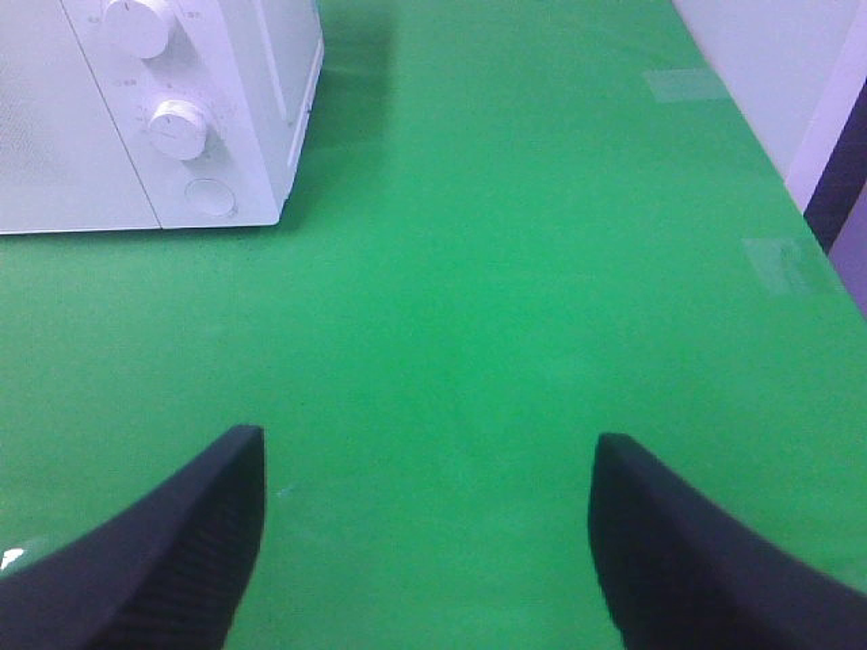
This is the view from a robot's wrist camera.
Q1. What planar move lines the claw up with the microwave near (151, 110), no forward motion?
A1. left by 7.1 inches; up by 1.1 inches

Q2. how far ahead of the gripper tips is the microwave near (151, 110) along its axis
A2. about 14.6 inches

